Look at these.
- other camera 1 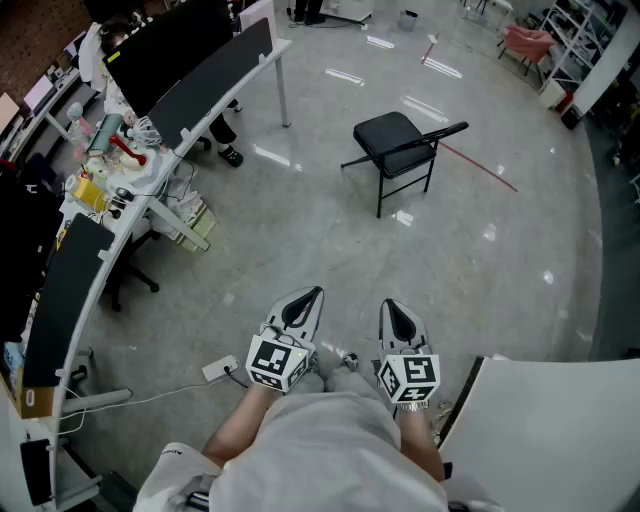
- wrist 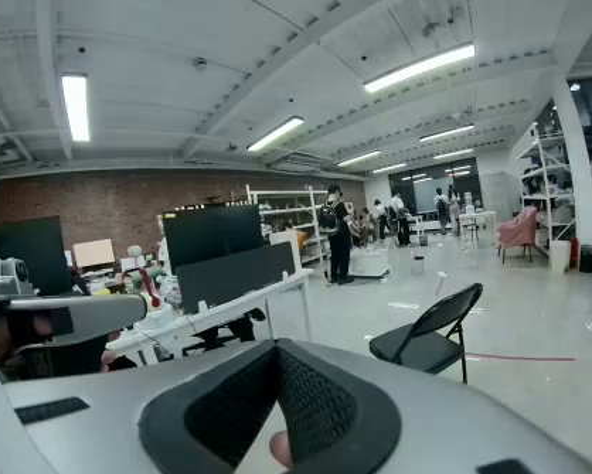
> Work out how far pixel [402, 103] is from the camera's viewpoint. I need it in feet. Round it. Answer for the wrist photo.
The distance between the camera and pixel [402, 103] comes out to 9 feet.
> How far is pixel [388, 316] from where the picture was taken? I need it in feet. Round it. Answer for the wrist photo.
The distance between the camera and pixel [388, 316] comes out to 7 feet.
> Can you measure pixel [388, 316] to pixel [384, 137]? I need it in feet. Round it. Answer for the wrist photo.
Pixel [384, 137] lies at a distance from pixel [388, 316] of about 14 feet.
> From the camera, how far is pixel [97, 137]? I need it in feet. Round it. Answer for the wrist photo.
The picture puts pixel [97, 137] at a depth of 7 feet.
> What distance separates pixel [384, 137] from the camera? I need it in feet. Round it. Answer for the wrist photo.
Pixel [384, 137] has a depth from the camera of 16 feet.
